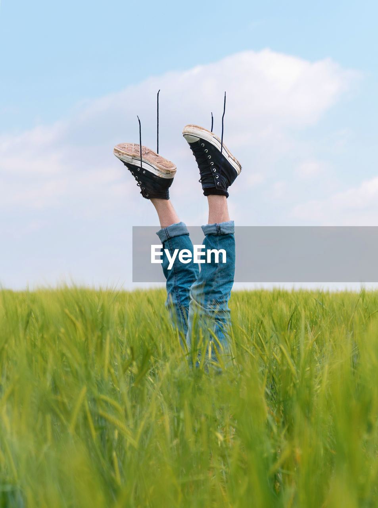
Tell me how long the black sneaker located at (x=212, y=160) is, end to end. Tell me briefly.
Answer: That's around 0.3 metres.
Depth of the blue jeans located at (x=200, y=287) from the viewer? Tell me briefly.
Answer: The camera is 2.2 metres from the blue jeans located at (x=200, y=287).
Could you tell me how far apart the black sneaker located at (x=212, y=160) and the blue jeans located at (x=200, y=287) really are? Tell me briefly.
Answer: Somewhere around 0.5 metres.
